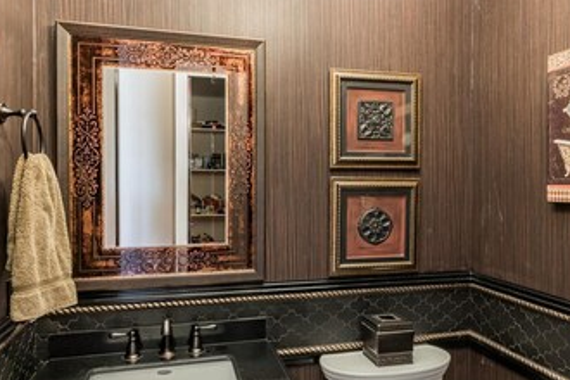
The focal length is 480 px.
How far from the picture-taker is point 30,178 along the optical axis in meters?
1.31

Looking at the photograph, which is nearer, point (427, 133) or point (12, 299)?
point (12, 299)

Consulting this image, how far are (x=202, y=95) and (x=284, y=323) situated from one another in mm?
870

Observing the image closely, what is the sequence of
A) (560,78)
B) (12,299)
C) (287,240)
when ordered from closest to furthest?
(12,299)
(560,78)
(287,240)

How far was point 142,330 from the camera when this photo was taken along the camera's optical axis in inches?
66.2

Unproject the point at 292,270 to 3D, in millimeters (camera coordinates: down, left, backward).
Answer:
(297, -33, -1790)

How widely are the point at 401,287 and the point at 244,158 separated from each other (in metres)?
0.80

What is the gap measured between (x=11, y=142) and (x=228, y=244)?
73 cm

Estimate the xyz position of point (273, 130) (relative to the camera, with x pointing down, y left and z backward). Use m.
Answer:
(-0.22, 0.04, -1.75)

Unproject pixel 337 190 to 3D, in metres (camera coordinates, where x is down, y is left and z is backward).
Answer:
(0.00, -0.20, -1.80)

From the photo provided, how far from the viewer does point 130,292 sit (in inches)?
65.6

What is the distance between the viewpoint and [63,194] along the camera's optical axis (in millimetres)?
1606

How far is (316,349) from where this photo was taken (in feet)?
5.88

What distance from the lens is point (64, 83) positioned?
160 centimetres

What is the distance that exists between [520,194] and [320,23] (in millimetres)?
961

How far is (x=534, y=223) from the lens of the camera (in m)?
1.63

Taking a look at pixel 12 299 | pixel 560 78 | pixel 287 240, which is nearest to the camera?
pixel 12 299

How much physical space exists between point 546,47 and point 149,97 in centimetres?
135

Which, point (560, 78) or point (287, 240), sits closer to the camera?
point (560, 78)

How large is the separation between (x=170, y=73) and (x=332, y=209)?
753 millimetres

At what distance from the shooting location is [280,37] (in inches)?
68.9

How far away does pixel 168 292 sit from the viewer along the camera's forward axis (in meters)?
1.69

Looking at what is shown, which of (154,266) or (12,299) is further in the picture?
(154,266)
